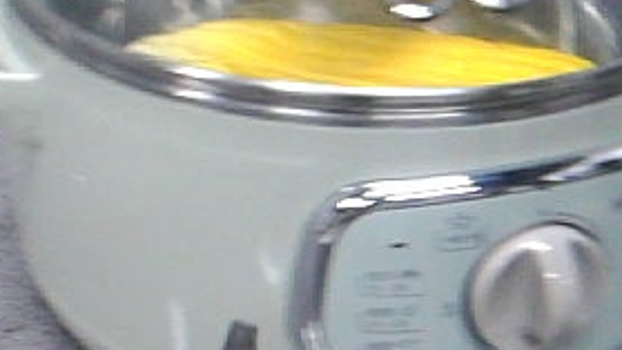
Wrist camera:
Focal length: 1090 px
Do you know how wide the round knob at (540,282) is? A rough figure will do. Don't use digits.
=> Four centimetres.
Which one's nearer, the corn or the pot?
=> The pot.
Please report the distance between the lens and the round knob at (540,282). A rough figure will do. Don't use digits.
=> Twenty-eight centimetres.
